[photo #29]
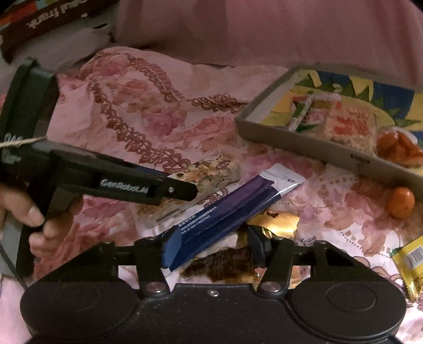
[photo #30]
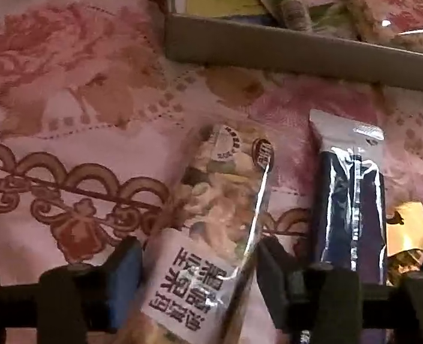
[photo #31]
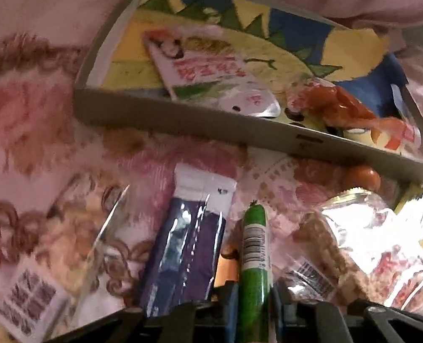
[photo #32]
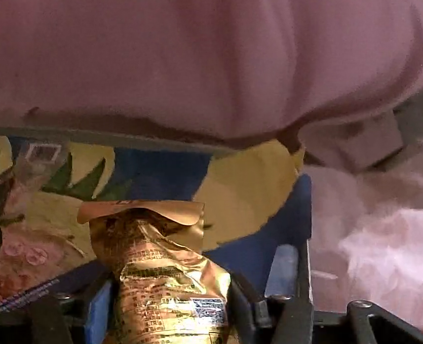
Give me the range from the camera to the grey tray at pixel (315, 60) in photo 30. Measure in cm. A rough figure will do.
Around 25 cm
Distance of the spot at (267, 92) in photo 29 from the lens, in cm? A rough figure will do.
Around 32 cm
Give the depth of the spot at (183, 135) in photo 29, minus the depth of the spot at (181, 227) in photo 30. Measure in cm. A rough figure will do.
20 cm
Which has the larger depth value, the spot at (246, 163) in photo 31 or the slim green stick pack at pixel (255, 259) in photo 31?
The spot at (246, 163) in photo 31
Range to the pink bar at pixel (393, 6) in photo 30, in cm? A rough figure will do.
Around 27 cm
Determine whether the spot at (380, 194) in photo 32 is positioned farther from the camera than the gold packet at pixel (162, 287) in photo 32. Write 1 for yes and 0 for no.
1
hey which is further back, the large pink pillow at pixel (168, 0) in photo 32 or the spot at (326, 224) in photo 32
The large pink pillow at pixel (168, 0) in photo 32
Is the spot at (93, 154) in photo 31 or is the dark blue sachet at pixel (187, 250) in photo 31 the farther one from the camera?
The spot at (93, 154) in photo 31
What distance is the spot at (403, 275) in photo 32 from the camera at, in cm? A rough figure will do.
Around 21 cm
